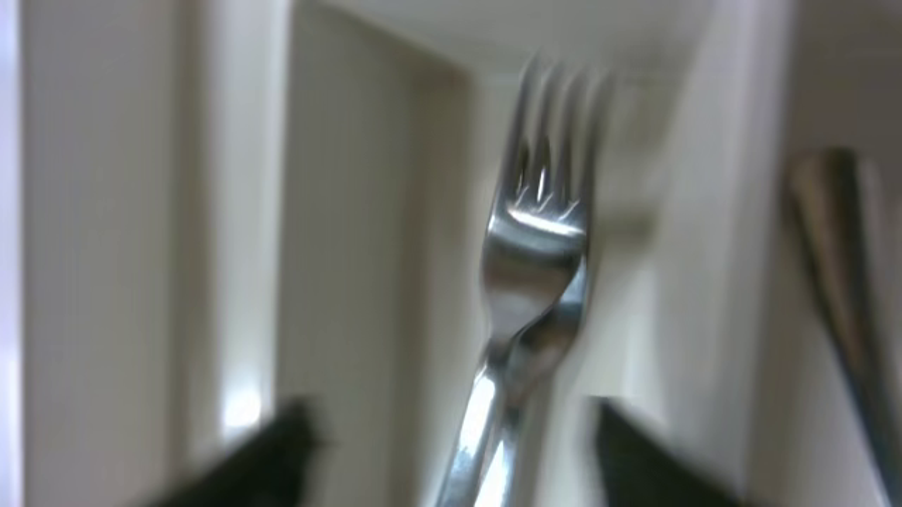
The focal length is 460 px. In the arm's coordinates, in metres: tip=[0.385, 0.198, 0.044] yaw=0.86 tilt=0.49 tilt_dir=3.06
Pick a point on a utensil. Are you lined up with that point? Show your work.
Utensil: pixel (843, 295)
Going straight down, the gripper lands at: (494, 359)
Offset right in the picture ≈ 0.087 m
Offset up in the picture ≈ 0.025 m
Picture right, in the arm's axes = (cos(yaw), sin(yaw)) = (cos(0.86), sin(0.86)) = (0.652, 0.758)
Picture up, in the arm's axes = (-sin(yaw), cos(yaw)) = (-0.758, 0.652)
Move = offset right · picture right + offset up · picture up = 0.087 · (0.652, 0.758) + 0.025 · (-0.758, 0.652) = (0.038, 0.082) m
Goal = tip + move = (0.385, 0.198) + (0.038, 0.082) = (0.423, 0.280) m
Distance to move = √(0.038² + 0.082²) = 0.090 m
Lined up (within 0.02 m)? 0.090 ≥ 0.02, so no
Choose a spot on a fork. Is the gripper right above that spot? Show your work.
Fork: pixel (540, 217)
Going straight down, the gripper lands at: (494, 359)
Offset right in the picture ≈ 0.014 m
Offset up in the picture ≈ 0.044 m
Picture right, in the arm's axes = (cos(yaw), sin(yaw)) = (cos(0.86), sin(0.86)) = (0.652, 0.758)
Picture up, in the arm's axes = (-sin(yaw), cos(yaw)) = (-0.758, 0.652)
Move = offset right · picture right + offset up · picture up = 0.014 · (0.652, 0.758) + 0.044 · (-0.758, 0.652) = (-0.024, 0.039) m
Goal = tip + move = (0.385, 0.198) + (-0.024, 0.039) = (0.361, 0.237) m
Distance to move = √((-0.024)² + 0.039²) = 0.046 m
Lined up (within 0.02 m)? 0.046 ≥ 0.02, so no
